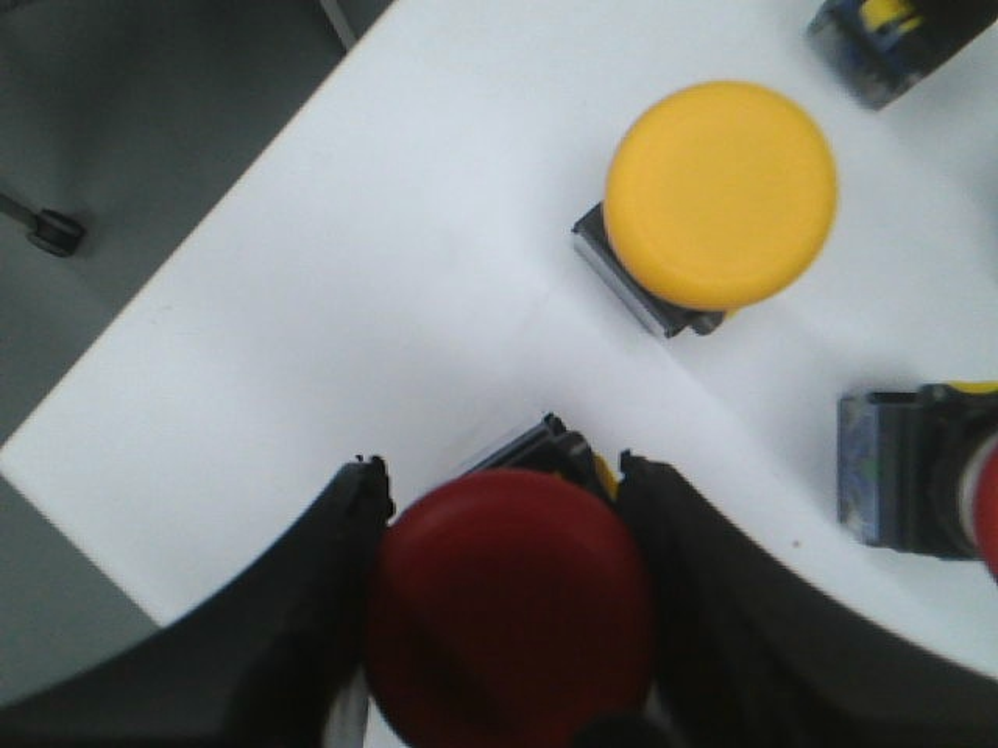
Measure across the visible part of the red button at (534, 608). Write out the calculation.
Actual size ≈ 3.4 cm
Opposite edges: (370, 608), (652, 608)
Size in pixels = 652 - 370 = 282 px
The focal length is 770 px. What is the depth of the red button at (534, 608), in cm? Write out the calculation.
Distance from the camera = focal length * actual size / size in pixels = 770 * 3.4 / 282 = 9.3 cm
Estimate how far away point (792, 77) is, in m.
0.204
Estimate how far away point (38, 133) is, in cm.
100.2
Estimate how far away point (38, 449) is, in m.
0.212
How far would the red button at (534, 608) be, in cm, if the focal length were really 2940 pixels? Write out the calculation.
Distance from the camera = focal length * actual size / size in pixels = 2940 * 3.4 / 282 = 35.4 cm
